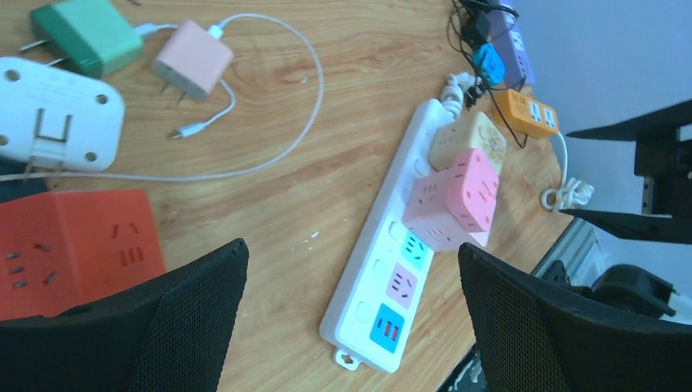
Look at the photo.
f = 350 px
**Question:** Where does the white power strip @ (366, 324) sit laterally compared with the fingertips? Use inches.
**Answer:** Right 0.5in

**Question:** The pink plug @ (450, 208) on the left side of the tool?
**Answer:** No

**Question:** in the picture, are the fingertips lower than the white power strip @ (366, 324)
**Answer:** No

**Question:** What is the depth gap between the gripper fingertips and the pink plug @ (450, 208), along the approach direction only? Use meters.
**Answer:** 0.103m

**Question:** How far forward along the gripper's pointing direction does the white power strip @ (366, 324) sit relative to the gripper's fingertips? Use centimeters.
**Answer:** 3.0cm

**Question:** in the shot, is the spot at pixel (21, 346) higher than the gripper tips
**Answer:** No

